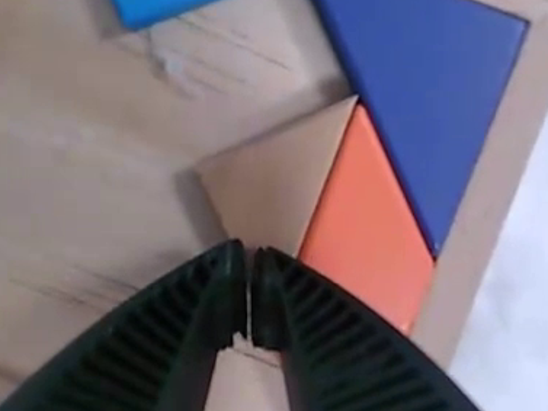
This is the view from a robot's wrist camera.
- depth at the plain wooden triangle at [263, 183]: 5.0 inches
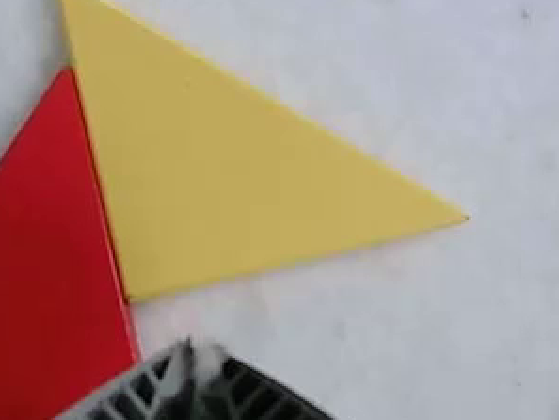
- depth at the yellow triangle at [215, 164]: 6.1 inches
